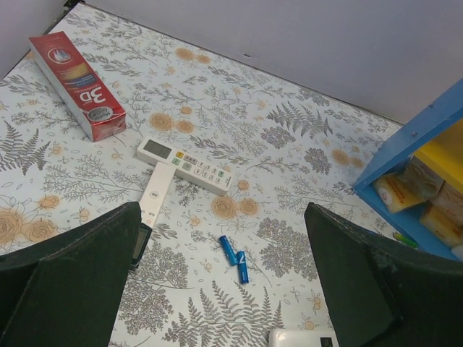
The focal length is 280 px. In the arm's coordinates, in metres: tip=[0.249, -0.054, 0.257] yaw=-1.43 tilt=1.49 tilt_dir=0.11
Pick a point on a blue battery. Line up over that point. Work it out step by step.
Blue battery: pixel (226, 245)
Where the gripper would land: (157, 299)
Offset right in the image ≈ 0.082 m
Offset up in the image ≈ 0.074 m
Image right, in the arm's axes = (cos(yaw), sin(yaw)) = (cos(-1.43), sin(-1.43)) = (0.140, -0.990)
Image up, in the arm's axes = (-sin(yaw), cos(yaw)) = (0.990, 0.140)
Move = offset right × image right + offset up × image up = 0.082 × (0.140, -0.990) + 0.074 × (0.990, 0.140) = (0.085, -0.071) m
Target = tip + move = (0.249, -0.054) + (0.085, -0.071) = (0.334, -0.125) m
Distance to move = √(0.085² + (-0.071)²) = 0.111 m
Lined up already (within 0.02 m)? 0.111 ≥ 0.02, so no
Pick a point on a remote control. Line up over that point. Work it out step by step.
Remote control: pixel (197, 170)
Where the gripper would land: (157, 299)
Offset right in the image ≈ 0.030 m
Offset up in the image ≈ 0.179 m
Image right, in the arm's axes = (cos(yaw), sin(yaw)) = (cos(-1.43), sin(-1.43)) = (0.140, -0.990)
Image up, in the arm's axes = (-sin(yaw), cos(yaw)) = (0.990, 0.140)
Move = offset right × image right + offset up × image up = 0.030 × (0.140, -0.990) + 0.179 × (0.990, 0.140) = (0.181, -0.005) m
Target = tip + move = (0.249, -0.054) + (0.181, -0.005) = (0.430, -0.059) m
Distance to move = √(0.181² + (-0.005)²) = 0.181 m
Lined up already (within 0.02 m)? 0.181 ≥ 0.02, so no
